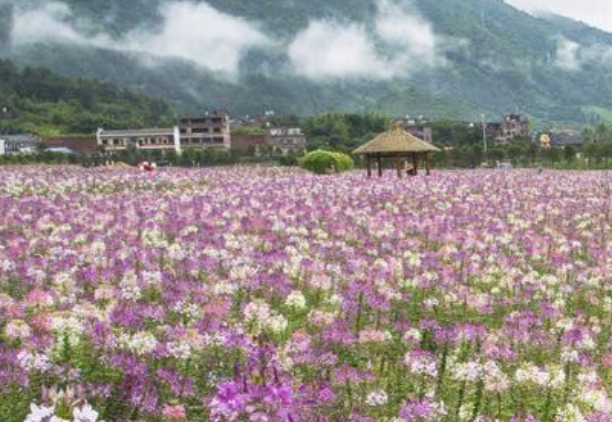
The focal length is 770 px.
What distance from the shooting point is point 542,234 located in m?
16.7

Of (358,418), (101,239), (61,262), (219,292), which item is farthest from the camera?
(101,239)

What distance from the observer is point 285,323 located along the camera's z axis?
27.0ft

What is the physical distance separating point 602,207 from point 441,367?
15.9 m

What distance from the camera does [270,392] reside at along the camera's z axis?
2.81 metres

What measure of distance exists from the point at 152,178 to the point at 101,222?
1438 centimetres

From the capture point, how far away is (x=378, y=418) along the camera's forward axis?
608 cm

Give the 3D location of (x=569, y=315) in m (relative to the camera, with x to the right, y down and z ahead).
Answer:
(3.50, 1.39, 9.90)

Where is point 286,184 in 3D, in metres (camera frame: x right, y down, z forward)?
(-0.61, -0.90, 26.31)

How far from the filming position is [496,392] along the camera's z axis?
655cm

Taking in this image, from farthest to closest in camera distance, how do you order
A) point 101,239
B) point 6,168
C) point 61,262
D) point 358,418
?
point 6,168 → point 101,239 → point 61,262 → point 358,418

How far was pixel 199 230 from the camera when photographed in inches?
606

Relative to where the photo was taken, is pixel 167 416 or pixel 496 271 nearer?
pixel 167 416

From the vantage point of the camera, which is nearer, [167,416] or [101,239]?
[167,416]

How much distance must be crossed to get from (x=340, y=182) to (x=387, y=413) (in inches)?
842

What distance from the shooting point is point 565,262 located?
42.7 ft

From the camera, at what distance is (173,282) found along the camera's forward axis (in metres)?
10.3

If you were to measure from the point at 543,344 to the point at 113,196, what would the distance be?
51.2 ft

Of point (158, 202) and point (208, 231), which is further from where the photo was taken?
point (158, 202)

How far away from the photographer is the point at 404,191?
23.7 meters

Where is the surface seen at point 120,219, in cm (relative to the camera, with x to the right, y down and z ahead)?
(-376, 18, 1616)

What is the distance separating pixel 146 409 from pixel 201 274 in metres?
5.53

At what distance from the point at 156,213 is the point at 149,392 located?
11.4 metres
